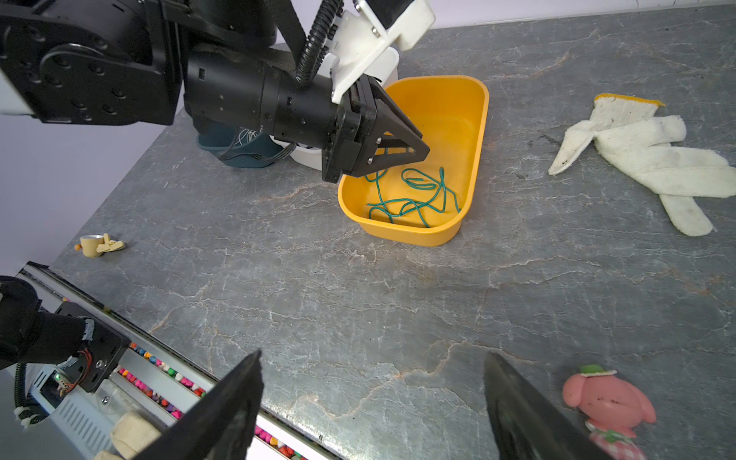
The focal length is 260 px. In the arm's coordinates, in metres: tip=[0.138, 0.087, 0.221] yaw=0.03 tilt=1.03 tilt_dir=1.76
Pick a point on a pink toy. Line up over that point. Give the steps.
Pink toy: pixel (610, 401)
Spot straight below the gripper: (422, 380)
Offset right in the image: about 0.146 m
Offset up in the image: about -0.015 m
Image right, in the arm's axes = (cos(yaw), sin(yaw)) = (cos(0.03), sin(0.03)) = (1.000, 0.030)
Image up, in the arm's axes = (-sin(yaw), cos(yaw)) = (-0.030, 1.000)
Move = offset right * image right + offset up * image up = 0.146 * (1.000, 0.030) + (-0.015) * (-0.030, 1.000) = (0.146, -0.011) m
Goal = tip + move = (0.138, 0.087) + (0.146, -0.011) = (0.284, 0.076) m
Distance to move = sqrt(0.146^2 + (-0.011)^2) = 0.146 m
Lined up before the move (within 0.02 m)? 0.146 >= 0.02, so no
